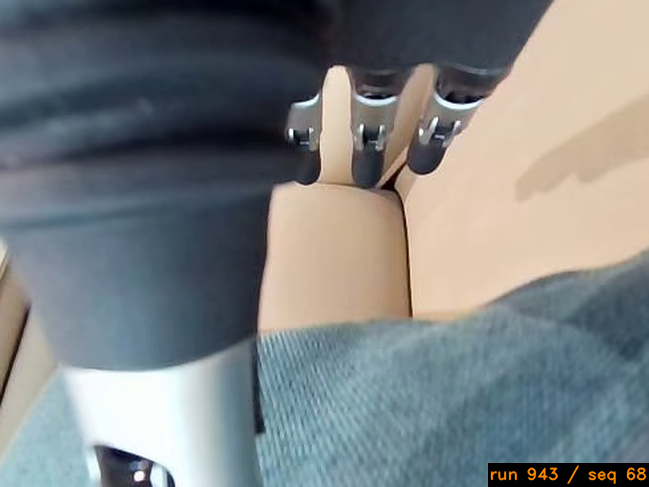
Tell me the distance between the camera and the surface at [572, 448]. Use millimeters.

87

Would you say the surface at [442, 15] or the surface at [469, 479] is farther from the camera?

surface at [469, 479]

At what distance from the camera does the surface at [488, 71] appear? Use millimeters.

84

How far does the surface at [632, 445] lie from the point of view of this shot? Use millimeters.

79

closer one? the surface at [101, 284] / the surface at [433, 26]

surface at [101, 284]

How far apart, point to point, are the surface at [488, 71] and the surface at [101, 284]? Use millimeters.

80

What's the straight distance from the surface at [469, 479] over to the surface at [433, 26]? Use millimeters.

96

